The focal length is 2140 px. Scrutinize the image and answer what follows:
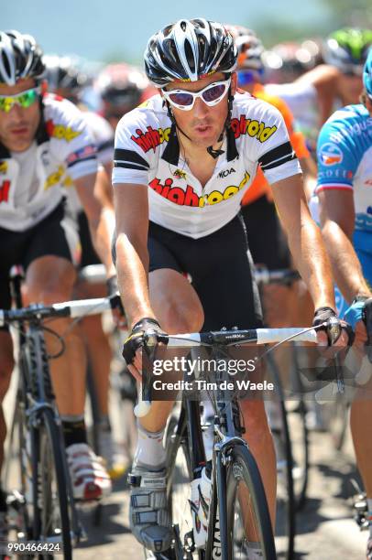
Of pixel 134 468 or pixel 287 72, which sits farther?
pixel 287 72

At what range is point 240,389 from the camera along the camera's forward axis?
812 cm

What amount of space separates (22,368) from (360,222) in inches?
76.7

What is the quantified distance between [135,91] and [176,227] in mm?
7758

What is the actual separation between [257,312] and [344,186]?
709 mm

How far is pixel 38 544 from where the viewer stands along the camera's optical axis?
10344 millimetres

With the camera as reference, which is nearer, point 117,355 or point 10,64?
point 10,64

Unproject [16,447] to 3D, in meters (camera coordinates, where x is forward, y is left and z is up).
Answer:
(14.97, 1.19, -1.17)

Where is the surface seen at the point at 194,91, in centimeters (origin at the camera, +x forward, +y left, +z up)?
(873, -4, 77)

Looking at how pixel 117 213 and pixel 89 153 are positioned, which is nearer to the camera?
pixel 117 213

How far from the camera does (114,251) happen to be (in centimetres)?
923

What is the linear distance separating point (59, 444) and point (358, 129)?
2028 millimetres

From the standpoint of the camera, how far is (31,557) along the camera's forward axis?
10758 mm

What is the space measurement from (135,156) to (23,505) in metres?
2.81

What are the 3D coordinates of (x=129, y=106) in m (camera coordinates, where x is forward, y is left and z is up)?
(17.33, 0.46, 1.40)

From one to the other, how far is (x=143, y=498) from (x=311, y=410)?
22.9 ft

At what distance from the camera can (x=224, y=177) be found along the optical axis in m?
9.30

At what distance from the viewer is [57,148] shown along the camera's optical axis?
452 inches

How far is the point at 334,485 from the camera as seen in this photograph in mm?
14070

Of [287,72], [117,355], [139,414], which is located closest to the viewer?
[139,414]

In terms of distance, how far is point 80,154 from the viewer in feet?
37.1

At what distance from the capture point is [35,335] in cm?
1066

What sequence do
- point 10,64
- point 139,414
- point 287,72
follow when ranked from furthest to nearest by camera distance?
1. point 287,72
2. point 10,64
3. point 139,414
